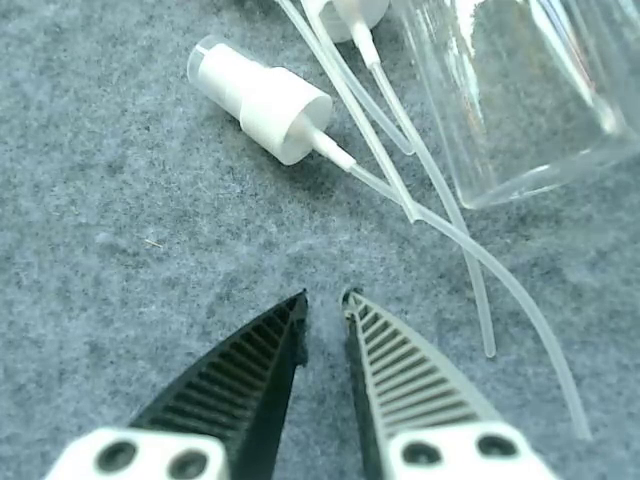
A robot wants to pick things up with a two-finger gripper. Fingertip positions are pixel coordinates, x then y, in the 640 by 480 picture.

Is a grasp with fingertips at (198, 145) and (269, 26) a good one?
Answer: Yes

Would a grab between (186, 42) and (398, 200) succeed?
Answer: Yes

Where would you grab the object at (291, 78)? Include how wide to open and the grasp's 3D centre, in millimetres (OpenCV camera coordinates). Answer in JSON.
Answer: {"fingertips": [[238, 29], [329, 216]], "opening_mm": 66, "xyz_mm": [-11, -36, 138]}

